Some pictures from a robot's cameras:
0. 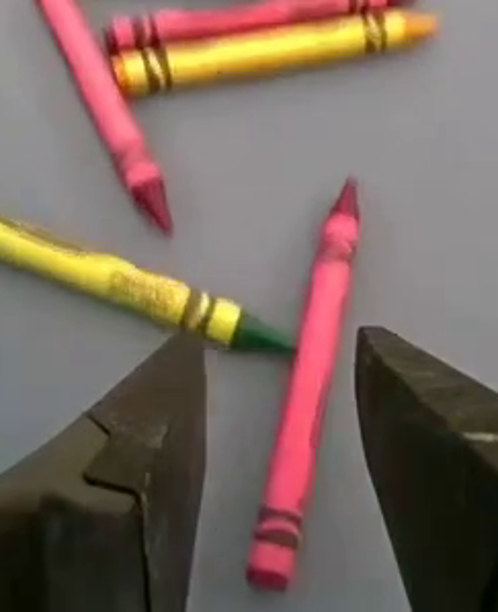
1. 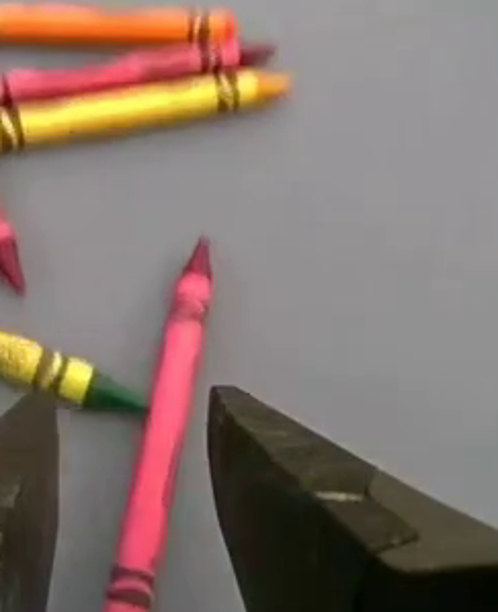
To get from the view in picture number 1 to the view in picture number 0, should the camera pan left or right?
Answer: Left.
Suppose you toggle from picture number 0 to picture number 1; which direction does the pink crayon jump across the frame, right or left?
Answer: Left.
